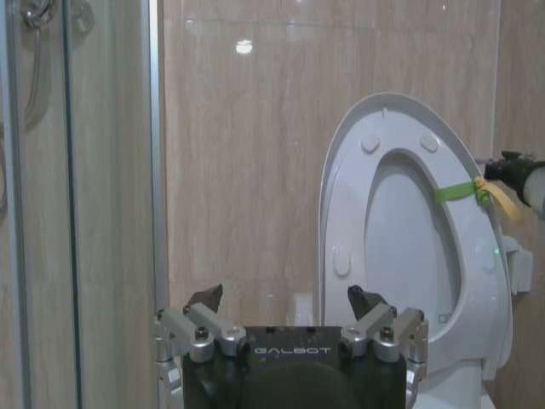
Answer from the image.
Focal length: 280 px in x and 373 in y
Seen from the camera, the lid at column 410, row 239 lies at a depth of 60.8 centimetres.
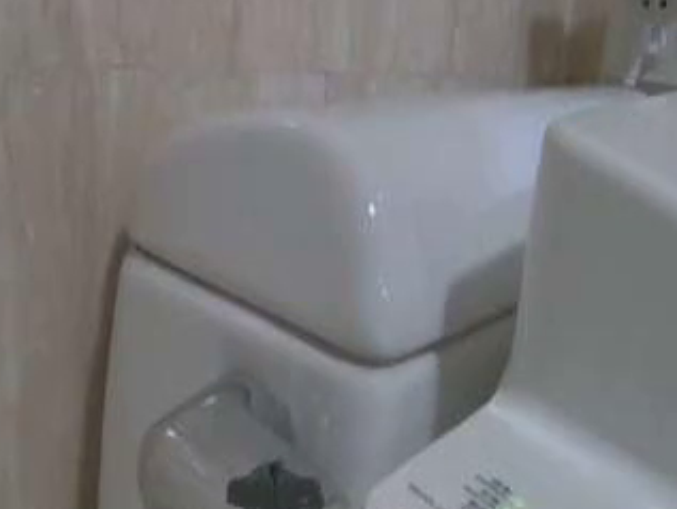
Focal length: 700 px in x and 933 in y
Seen from the camera, the rounded silver flush knob at column 195, row 448 lies at a depth of 24.4 centimetres.
